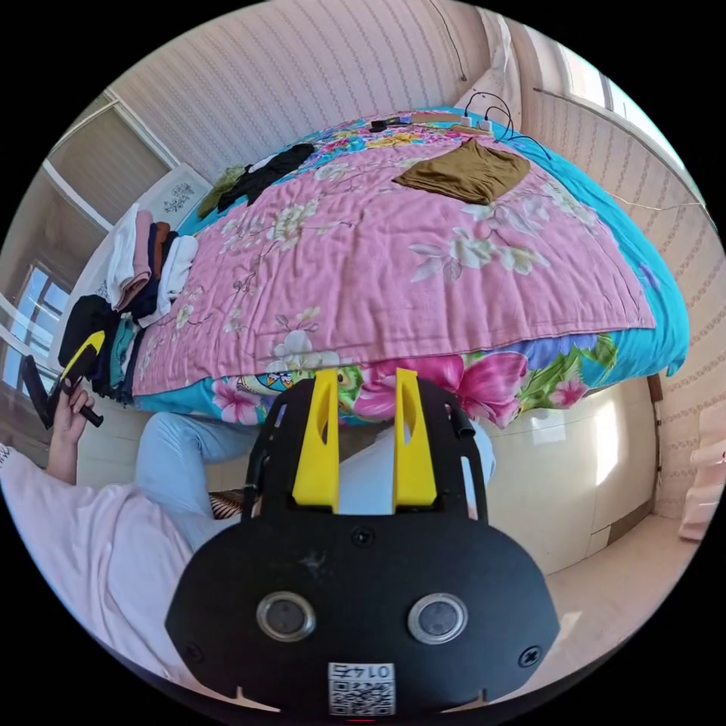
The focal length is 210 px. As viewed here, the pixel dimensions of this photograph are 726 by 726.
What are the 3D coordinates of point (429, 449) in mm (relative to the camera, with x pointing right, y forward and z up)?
(25, 73, -29)

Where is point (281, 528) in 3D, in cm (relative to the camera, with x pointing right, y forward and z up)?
(-2.1, 4.5, -4.2)

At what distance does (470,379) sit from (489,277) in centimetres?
13.5

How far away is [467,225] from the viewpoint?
0.269m

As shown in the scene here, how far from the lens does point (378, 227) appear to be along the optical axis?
1.018 ft

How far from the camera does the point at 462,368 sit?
0.767 feet

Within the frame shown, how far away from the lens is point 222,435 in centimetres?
49.7

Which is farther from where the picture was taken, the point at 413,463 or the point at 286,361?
the point at 286,361

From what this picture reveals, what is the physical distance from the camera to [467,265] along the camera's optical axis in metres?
0.246

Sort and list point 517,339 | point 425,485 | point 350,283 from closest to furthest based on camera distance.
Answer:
point 425,485, point 517,339, point 350,283

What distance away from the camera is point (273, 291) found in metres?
0.348

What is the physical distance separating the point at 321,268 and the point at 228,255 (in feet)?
1.282

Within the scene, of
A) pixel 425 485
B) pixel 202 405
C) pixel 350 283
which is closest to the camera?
pixel 425 485

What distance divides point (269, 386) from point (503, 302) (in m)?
0.347

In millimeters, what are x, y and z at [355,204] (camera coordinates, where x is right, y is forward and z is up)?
(-10, 368, 347)

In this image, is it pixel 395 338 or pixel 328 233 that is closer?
pixel 395 338

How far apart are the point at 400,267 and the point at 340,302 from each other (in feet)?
0.311

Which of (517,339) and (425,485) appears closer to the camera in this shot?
(425,485)

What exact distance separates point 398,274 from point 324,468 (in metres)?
0.262

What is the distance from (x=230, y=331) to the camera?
0.361m

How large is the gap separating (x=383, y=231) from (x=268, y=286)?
0.737ft

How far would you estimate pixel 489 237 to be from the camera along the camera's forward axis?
249 millimetres

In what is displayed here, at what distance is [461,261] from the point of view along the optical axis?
25.0 centimetres
